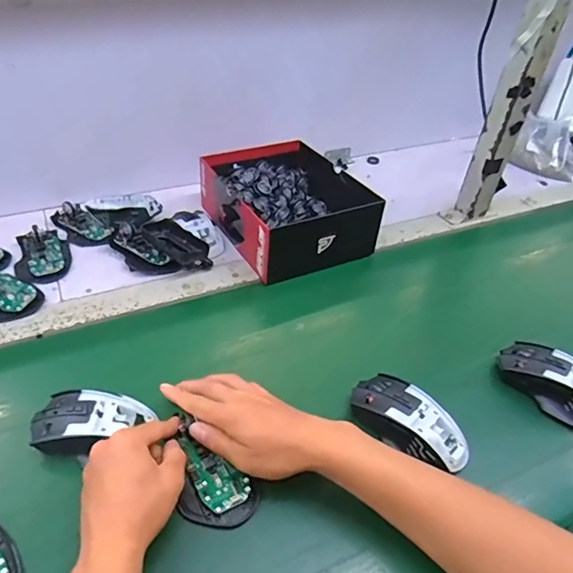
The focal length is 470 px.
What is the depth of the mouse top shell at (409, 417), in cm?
45.7
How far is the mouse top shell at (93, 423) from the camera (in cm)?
44.9
